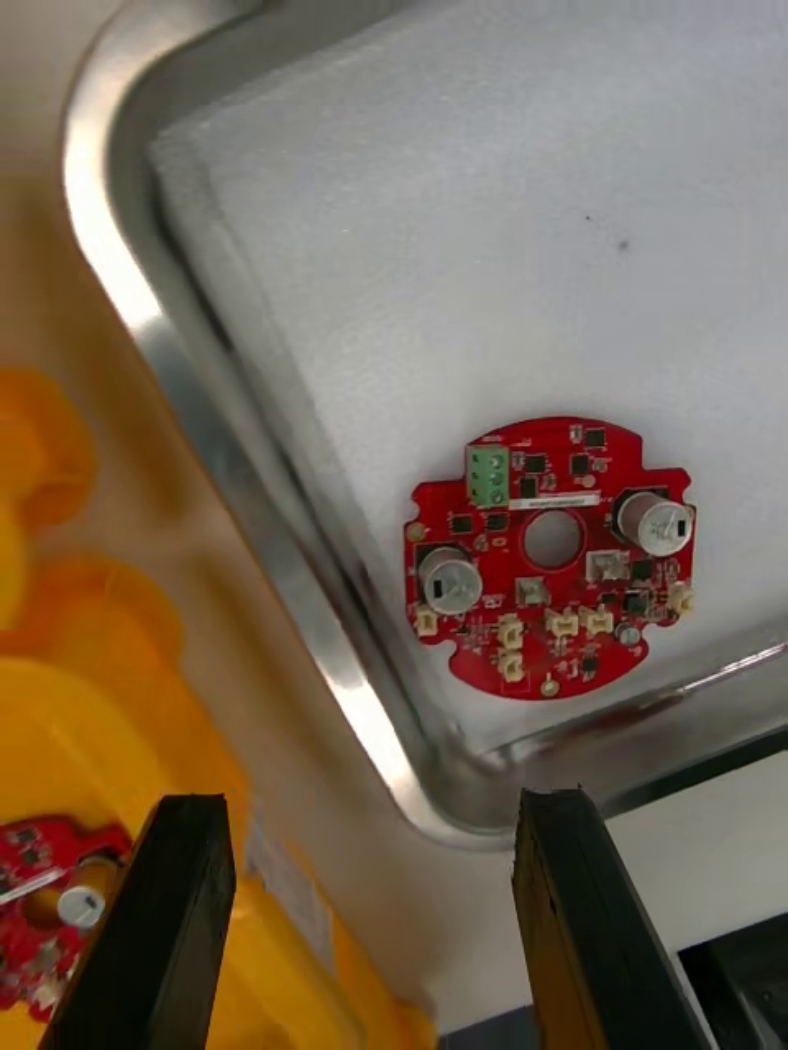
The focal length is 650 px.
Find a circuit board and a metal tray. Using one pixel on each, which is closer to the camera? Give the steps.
Circuit board: pixel (545, 560), depth ≈ 19.9 cm
Metal tray: pixel (146, 71), depth ≈ 13.0 cm
Depths: 13.0 < 19.9
Answer: metal tray
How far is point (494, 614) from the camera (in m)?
0.200
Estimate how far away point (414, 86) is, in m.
0.156
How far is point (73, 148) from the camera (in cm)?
13.4
